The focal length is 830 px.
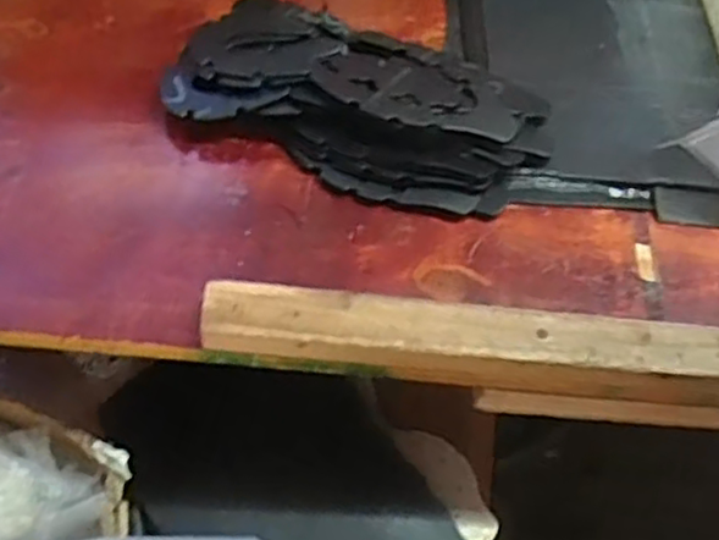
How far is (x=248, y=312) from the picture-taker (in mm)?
453

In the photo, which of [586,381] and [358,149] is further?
[358,149]

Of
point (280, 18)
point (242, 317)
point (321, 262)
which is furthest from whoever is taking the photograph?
point (280, 18)

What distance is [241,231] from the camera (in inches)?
20.23

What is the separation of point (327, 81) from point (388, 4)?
15.5 cm

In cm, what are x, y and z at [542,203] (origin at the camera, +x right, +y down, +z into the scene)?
(12.2, -4.4, 55.0)

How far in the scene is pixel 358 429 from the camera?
0.591 m

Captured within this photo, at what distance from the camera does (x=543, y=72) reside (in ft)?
1.970

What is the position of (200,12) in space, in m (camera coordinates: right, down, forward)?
(-0.118, -0.190, 0.613)

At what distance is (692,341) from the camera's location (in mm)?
467

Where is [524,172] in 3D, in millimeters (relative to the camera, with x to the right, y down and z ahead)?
(109, -64, 548)

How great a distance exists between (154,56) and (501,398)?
34.3 cm

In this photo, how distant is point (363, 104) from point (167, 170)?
0.441 feet

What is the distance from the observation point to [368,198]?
21.06 inches

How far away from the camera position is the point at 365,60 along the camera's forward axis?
0.563 metres

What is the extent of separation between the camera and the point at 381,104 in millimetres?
528

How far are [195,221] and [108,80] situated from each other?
0.145m

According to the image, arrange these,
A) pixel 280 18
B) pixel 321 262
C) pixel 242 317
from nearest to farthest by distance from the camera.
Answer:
pixel 242 317 < pixel 321 262 < pixel 280 18

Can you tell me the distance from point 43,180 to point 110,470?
187 mm

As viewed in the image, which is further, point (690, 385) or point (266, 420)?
point (266, 420)

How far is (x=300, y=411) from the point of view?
1.955ft

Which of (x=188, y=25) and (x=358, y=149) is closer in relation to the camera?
(x=358, y=149)

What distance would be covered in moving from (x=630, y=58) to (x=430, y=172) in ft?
0.706
